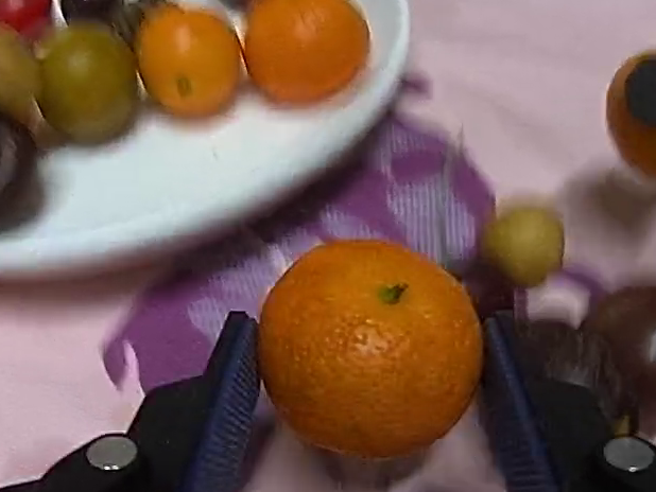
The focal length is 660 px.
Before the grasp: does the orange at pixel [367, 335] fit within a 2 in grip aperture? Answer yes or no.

yes

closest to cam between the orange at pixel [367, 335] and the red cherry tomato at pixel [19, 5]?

The orange is closer to the camera.

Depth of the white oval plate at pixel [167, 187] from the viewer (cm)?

Somewhere near 20.2 cm.

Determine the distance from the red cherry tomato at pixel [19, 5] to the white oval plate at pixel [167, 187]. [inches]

approx 4.5 in

